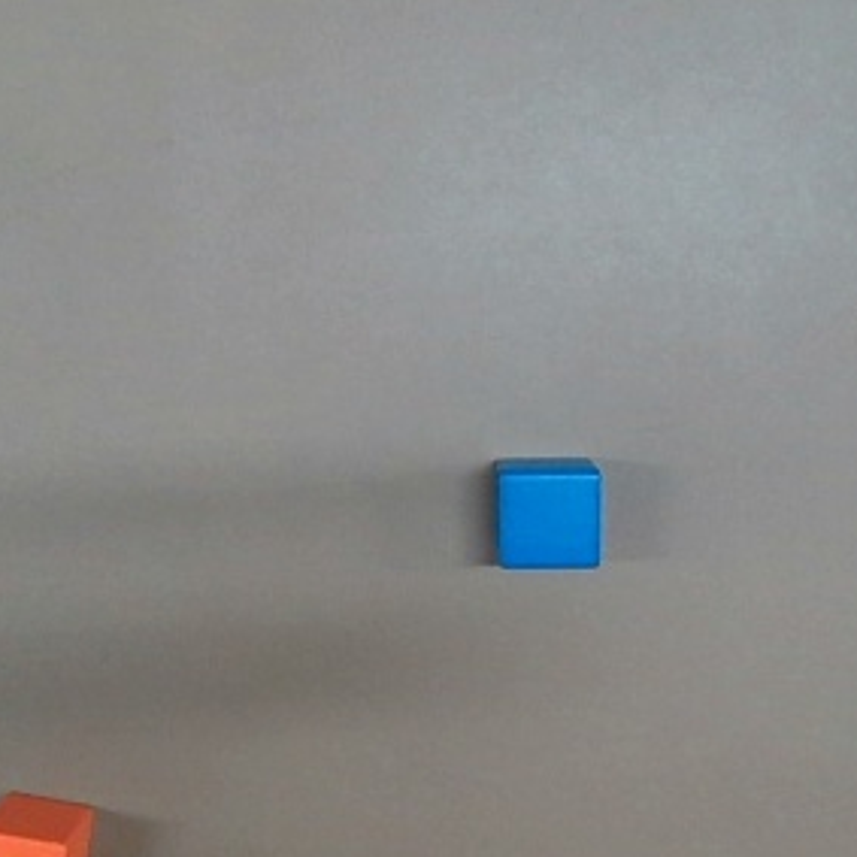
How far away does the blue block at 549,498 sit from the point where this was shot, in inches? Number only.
22.5
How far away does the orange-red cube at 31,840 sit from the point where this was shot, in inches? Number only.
23.6
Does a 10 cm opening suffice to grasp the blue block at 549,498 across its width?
yes
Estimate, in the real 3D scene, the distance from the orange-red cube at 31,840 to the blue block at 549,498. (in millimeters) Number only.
319
